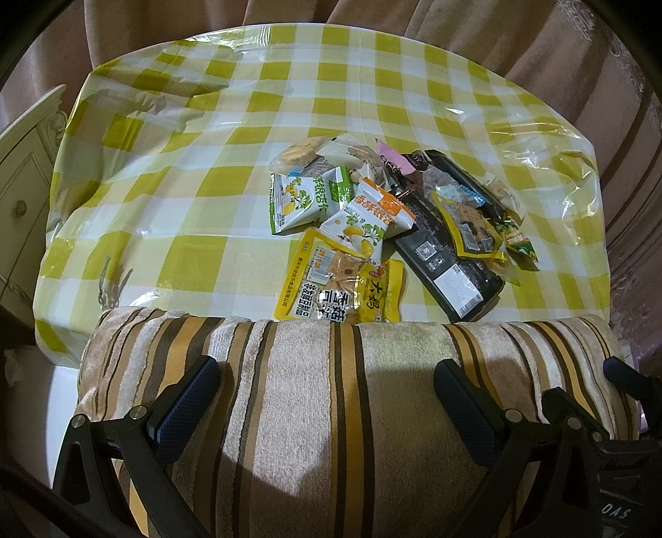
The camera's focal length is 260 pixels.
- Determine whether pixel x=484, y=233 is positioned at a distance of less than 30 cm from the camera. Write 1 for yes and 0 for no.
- 1
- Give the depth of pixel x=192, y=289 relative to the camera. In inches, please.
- About 7.3 in from the camera.
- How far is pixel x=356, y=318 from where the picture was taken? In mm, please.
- Approximately 174 mm.
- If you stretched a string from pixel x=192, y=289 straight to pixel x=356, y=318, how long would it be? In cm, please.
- My estimate is 13.1 cm.
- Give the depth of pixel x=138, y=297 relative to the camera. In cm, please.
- That's 17.6 cm.
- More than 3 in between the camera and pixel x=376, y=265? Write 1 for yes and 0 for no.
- 1
